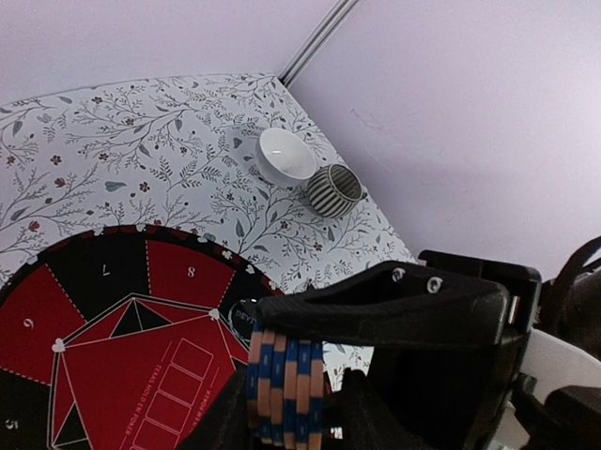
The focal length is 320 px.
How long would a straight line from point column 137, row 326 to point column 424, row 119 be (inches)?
27.5in or so.
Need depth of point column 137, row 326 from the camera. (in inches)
Its depth is about 13.1in.
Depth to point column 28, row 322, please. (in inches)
It's roughly 10.0in from the lens.
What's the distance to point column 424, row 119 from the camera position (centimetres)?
Looks like 68.2cm.
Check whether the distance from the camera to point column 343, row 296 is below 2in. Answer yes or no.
no
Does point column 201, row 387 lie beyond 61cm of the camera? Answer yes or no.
no
